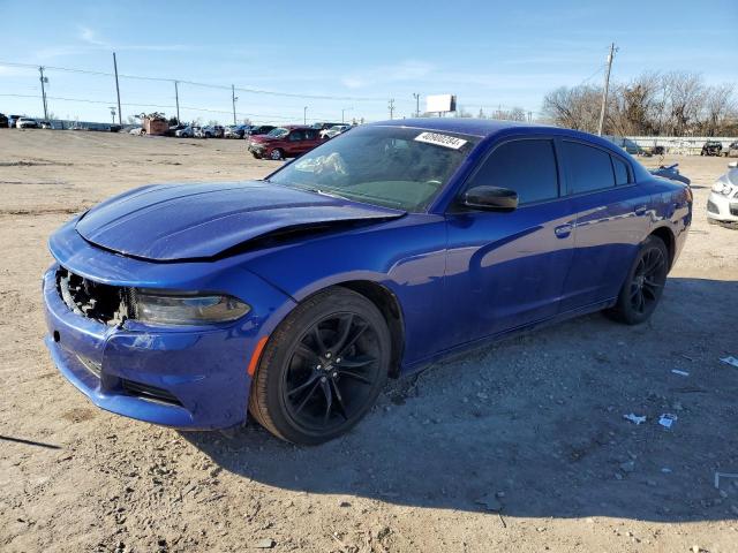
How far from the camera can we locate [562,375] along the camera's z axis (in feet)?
12.9

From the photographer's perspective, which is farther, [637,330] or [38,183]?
[38,183]

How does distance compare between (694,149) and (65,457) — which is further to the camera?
(694,149)

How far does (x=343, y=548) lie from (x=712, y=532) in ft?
5.24

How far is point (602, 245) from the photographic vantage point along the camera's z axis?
14.1 ft

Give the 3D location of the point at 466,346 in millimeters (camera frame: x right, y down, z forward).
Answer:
(595, 426, 3463)

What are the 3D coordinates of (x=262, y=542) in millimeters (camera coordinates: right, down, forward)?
(-424, 1057, 2256)

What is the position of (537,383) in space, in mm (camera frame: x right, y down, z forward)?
(1121, 708, 3764)

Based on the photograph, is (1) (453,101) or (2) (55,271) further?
(1) (453,101)

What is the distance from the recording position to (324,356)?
281cm

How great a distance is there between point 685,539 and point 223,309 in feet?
7.19

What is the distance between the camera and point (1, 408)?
306 centimetres

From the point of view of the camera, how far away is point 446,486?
8.75 feet

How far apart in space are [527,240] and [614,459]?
1370mm

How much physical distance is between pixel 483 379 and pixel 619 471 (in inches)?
41.3

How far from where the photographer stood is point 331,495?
2562mm

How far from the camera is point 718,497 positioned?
2699mm

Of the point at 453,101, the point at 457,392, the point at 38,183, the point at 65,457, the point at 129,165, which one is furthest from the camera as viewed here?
the point at 453,101

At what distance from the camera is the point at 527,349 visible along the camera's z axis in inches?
168

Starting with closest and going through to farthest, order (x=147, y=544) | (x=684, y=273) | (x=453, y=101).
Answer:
(x=147, y=544) < (x=684, y=273) < (x=453, y=101)

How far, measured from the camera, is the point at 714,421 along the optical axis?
11.2ft

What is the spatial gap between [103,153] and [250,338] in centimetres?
2932

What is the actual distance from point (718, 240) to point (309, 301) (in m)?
8.73
